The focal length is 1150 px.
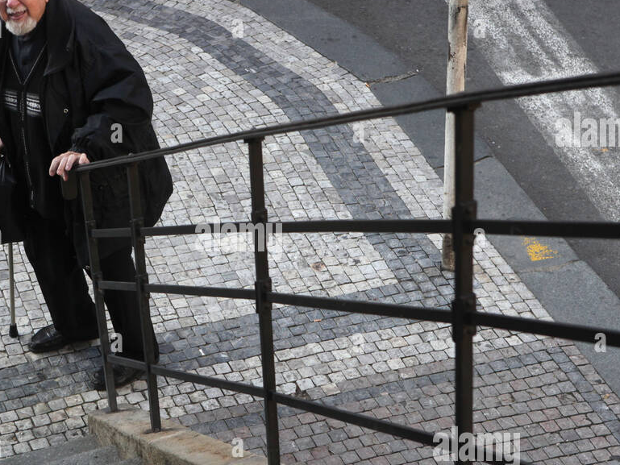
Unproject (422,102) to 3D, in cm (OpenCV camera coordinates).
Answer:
(25, -28, 253)

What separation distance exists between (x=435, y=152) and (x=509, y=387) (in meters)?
2.31

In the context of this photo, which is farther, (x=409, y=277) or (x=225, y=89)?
(x=225, y=89)

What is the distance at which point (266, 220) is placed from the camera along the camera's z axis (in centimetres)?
340

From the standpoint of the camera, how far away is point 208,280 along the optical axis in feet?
21.3

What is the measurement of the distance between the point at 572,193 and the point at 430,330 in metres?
1.99

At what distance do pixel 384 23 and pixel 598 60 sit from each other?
5.51 ft

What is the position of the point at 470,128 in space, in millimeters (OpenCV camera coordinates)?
(352, -228, 2565)

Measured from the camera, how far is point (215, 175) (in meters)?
7.39

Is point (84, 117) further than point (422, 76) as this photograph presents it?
No

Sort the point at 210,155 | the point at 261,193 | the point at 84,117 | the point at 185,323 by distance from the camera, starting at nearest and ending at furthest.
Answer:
the point at 261,193
the point at 84,117
the point at 185,323
the point at 210,155

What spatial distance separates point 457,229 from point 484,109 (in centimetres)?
598

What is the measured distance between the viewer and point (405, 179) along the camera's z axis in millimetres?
7430

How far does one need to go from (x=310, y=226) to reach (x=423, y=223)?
0.57 m

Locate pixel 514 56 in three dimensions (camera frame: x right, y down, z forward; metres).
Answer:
(1.58, -1.36, 9.07)

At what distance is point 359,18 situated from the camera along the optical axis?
30.7ft

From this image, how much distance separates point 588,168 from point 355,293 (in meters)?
2.37

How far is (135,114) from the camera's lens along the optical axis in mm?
5157

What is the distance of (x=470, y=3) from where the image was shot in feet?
32.2

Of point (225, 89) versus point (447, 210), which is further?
point (225, 89)

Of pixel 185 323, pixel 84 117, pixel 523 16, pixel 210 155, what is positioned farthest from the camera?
pixel 523 16

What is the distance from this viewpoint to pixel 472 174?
262 centimetres

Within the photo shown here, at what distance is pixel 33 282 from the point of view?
6.42m
